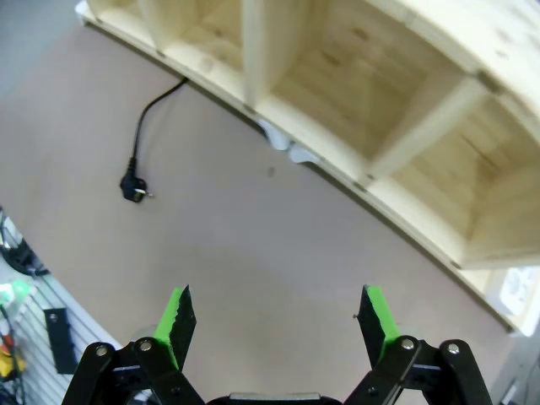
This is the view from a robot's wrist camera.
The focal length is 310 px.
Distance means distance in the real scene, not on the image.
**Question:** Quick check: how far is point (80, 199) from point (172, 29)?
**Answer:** 31.0 cm

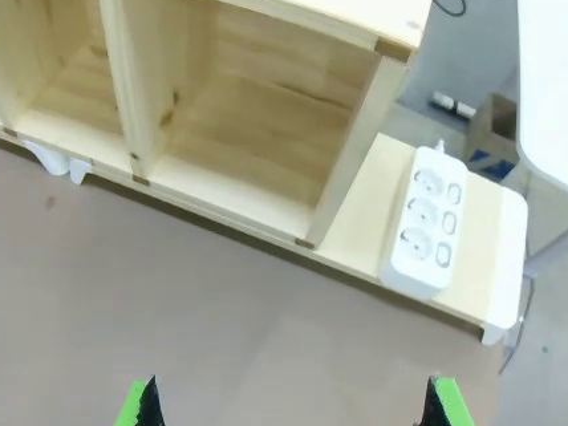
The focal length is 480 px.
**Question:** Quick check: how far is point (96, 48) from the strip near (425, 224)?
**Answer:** 47.3 cm

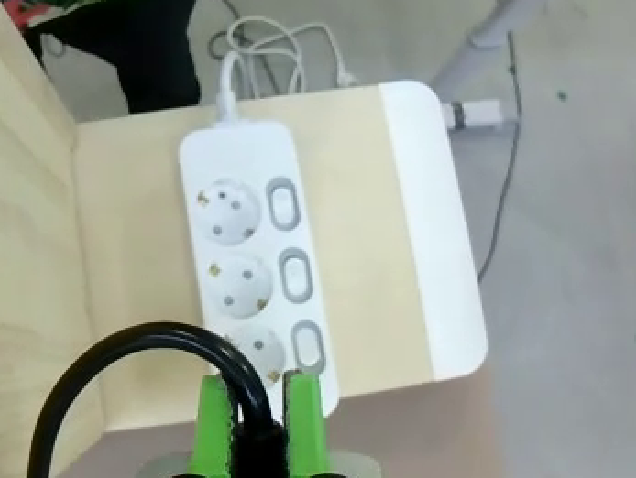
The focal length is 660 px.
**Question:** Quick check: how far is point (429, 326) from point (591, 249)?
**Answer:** 121.1 cm

